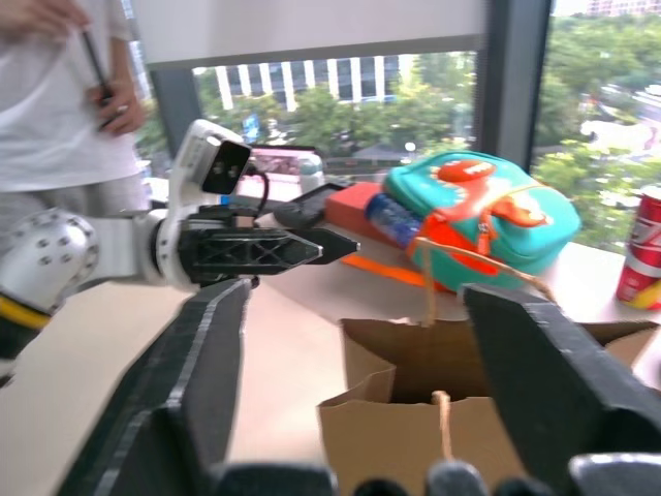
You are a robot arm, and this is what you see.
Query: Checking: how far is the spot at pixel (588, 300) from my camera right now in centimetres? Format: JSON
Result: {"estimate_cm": 51.2}
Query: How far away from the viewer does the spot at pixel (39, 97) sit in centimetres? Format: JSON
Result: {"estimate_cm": 82.8}
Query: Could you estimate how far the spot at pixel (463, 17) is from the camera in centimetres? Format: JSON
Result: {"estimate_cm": 81.9}
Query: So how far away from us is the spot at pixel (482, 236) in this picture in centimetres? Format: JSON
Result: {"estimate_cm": 47.7}
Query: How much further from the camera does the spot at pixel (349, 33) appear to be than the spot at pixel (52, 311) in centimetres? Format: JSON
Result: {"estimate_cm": 62.1}
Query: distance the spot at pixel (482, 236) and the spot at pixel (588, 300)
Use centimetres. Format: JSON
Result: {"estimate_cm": 17.2}
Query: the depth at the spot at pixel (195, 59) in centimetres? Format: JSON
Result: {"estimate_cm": 108.9}
